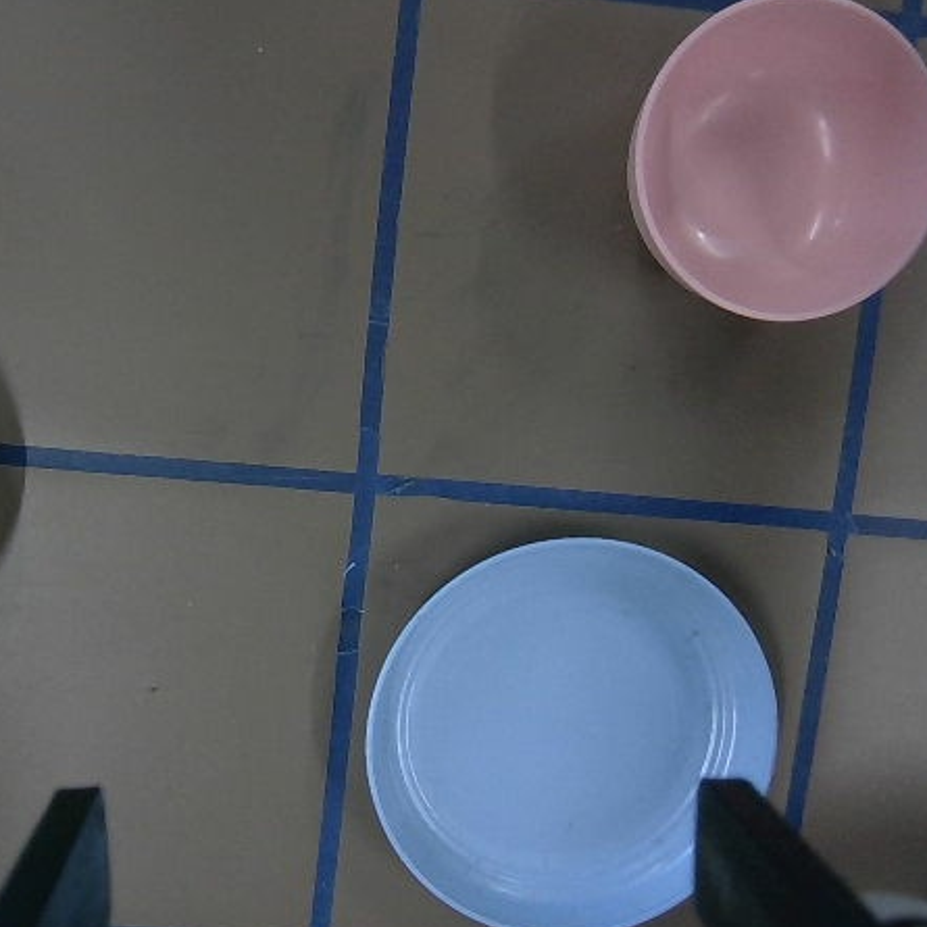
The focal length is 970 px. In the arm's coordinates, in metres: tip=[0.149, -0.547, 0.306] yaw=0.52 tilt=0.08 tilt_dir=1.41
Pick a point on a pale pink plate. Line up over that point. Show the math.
Pale pink plate: pixel (788, 155)
Spot straight below the gripper: (318, 544)
Offset right in the image ≈ 0.221 m
Offset up in the image ≈ 0.177 m
Image right, in the arm's axes = (cos(yaw), sin(yaw)) = (cos(0.52), sin(0.52)) = (0.868, 0.497)
Image up, in the arm's axes = (-sin(yaw), cos(yaw)) = (-0.497, 0.868)
Move = offset right × image right + offset up × image up = 0.221 × (0.868, 0.497) + 0.177 × (-0.497, 0.868) = (0.104, 0.263) m
Target = tip + move = (0.149, -0.547) + (0.104, 0.263) = (0.253, -0.284) m
Distance to move = √(0.104² + 0.263²) = 0.283 m
Lined up already (within 0.02 m)? 0.283 ≥ 0.02, so no
